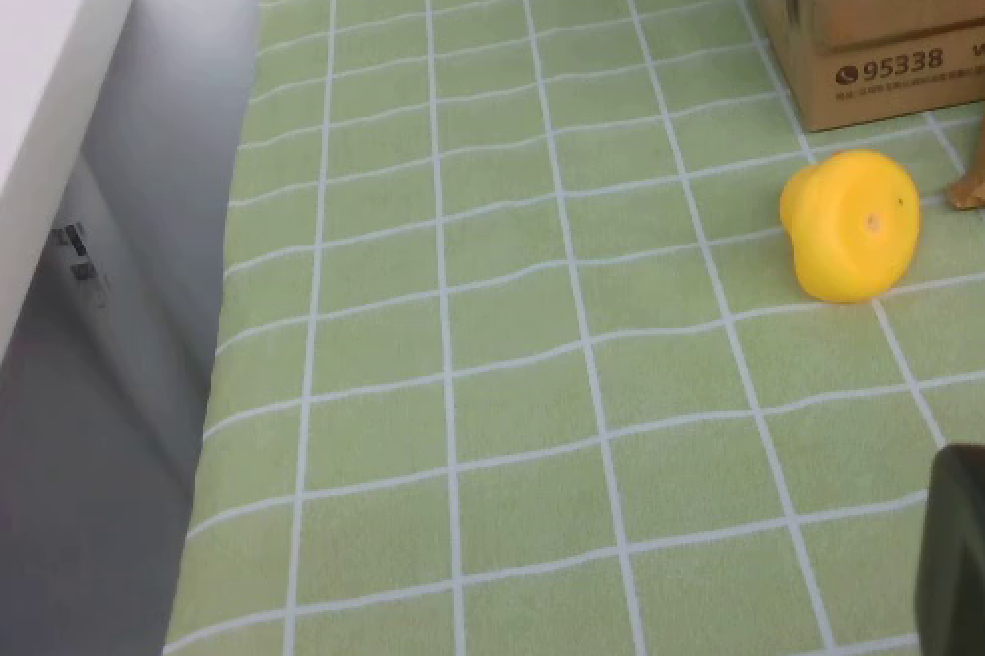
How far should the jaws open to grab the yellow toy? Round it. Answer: 0.04 m.
